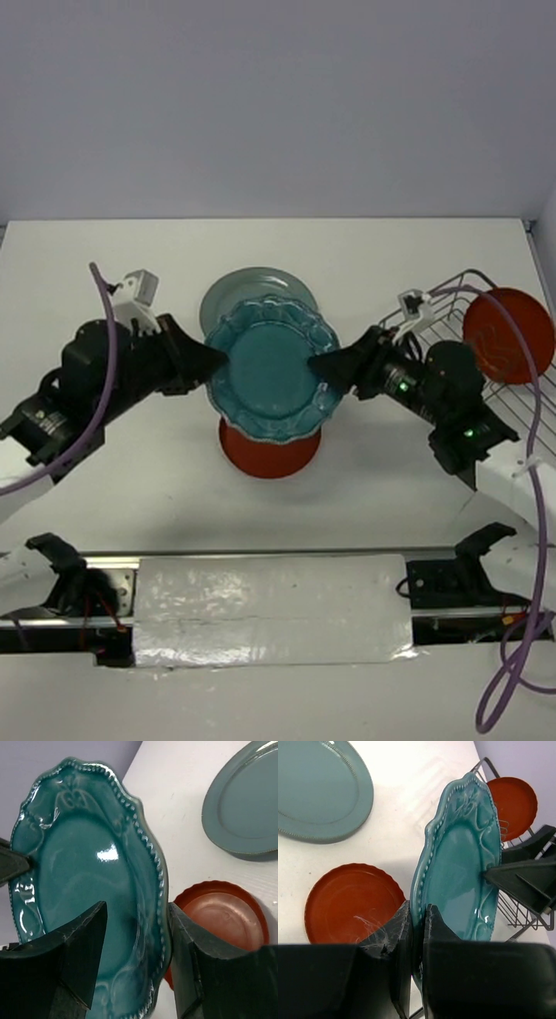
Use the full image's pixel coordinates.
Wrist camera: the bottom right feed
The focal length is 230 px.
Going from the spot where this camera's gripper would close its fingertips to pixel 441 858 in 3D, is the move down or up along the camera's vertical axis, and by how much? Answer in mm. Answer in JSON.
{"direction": "up", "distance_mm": 35}

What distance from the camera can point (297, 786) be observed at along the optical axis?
1.173ft

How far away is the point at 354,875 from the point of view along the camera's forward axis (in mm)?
385

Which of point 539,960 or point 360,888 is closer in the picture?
point 539,960

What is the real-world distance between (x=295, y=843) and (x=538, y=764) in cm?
67.8

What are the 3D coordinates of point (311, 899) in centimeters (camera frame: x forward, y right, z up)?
(33.2, -15.1, -2.9)

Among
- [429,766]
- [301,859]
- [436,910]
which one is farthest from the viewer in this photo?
[429,766]

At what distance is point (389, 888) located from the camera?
1.363ft

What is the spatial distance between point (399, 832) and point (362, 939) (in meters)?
0.22

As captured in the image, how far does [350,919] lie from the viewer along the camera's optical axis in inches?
14.44

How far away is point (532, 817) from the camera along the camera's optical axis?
55.4 centimetres

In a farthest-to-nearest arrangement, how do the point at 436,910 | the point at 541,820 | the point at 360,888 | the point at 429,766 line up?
the point at 541,820
the point at 429,766
the point at 360,888
the point at 436,910

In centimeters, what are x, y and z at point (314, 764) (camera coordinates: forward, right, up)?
(38.2, -16.8, 19.0)

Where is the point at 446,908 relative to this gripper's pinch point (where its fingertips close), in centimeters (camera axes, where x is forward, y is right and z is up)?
(5.1, 2.4, -0.7)

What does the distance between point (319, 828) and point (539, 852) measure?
32.0cm

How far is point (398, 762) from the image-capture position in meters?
0.51

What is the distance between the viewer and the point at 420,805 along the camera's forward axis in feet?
1.71

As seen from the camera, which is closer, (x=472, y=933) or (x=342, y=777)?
(x=472, y=933)

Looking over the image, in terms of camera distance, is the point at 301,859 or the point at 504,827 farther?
the point at 504,827

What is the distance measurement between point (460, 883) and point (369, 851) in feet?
0.79

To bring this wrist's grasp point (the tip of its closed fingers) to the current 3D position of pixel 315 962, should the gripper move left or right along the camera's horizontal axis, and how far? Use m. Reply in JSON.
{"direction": "left", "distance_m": 0.016}

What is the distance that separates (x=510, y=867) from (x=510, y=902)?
46.1 cm

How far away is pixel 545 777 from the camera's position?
2.094 feet

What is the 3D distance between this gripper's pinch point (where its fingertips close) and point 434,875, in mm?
33

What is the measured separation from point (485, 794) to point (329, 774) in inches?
11.78

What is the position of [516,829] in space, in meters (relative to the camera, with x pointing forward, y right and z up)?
(0.573, 0.256, 0.131)

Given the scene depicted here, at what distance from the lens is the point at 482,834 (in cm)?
24.0
